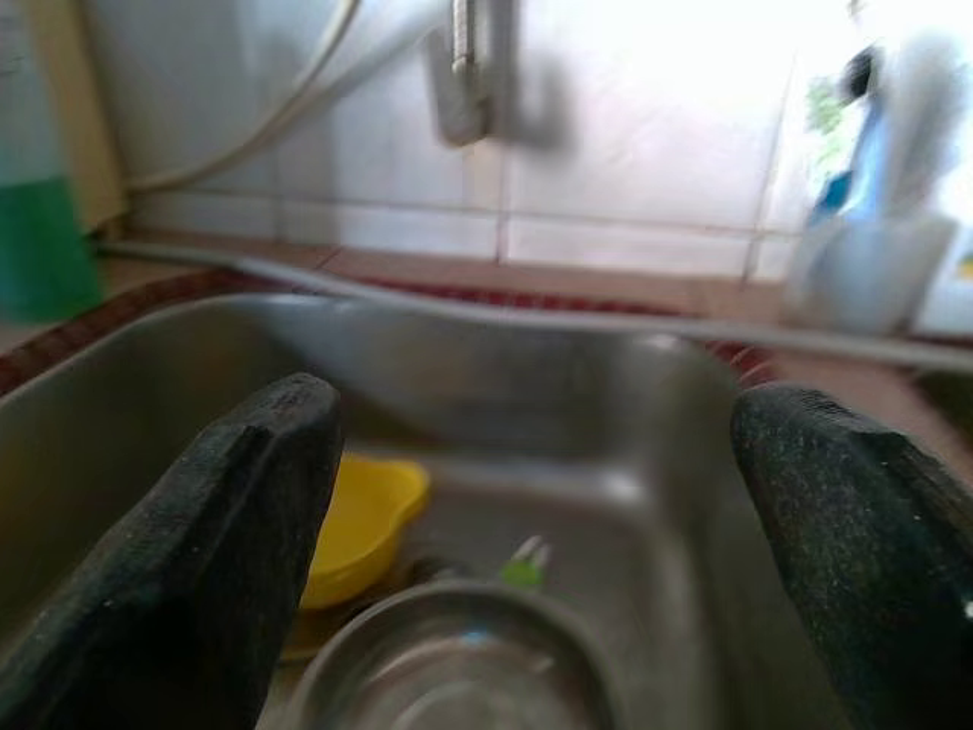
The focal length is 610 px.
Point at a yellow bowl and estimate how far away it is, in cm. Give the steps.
Location: (380, 495)
Edges: (347, 600), (389, 460)
Size in the image = √((389 − 347)² + (600 − 460)²) = 146 px
True size ≈ 9.7 cm
Distance from the camera = focal length × true size / size in the image = 610 × 9.7 / 146 = 40.5 cm
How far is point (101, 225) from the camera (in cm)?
48.6
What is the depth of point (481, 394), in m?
0.456
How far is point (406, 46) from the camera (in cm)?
43.8
